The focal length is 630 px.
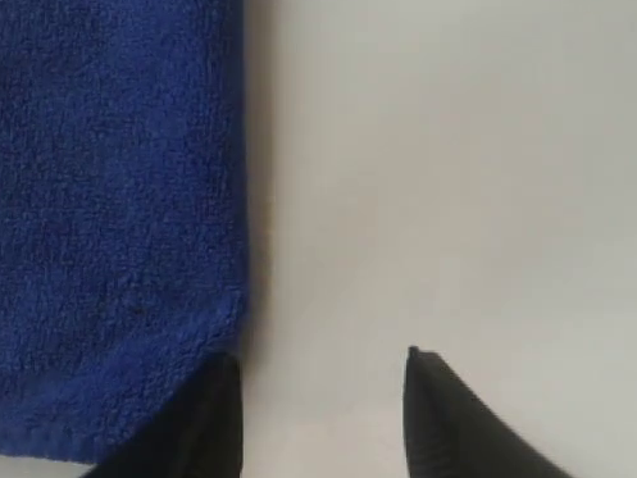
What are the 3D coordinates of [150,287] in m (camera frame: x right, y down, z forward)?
(-0.042, 0.012, 0.159)

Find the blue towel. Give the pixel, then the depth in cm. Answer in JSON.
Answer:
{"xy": [74, 181], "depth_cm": 16.2}

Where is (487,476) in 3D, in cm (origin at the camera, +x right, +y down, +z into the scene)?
(2.0, 2.8, 7.7)

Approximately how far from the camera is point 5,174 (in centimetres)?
16.3

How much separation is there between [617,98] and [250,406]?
0.405ft

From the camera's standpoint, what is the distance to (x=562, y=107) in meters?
0.152

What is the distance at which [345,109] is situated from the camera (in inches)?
6.18

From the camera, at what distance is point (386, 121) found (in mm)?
157

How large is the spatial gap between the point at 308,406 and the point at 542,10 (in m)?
0.118

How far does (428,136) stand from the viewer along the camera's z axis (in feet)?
0.513

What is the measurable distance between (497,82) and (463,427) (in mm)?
93

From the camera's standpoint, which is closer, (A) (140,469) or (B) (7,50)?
(A) (140,469)

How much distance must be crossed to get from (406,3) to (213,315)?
0.293 feet

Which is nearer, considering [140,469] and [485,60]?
[140,469]

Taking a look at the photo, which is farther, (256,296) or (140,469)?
(256,296)

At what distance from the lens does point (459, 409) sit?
0.093 meters

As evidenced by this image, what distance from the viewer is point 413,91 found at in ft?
0.507

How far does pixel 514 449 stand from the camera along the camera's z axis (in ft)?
0.273
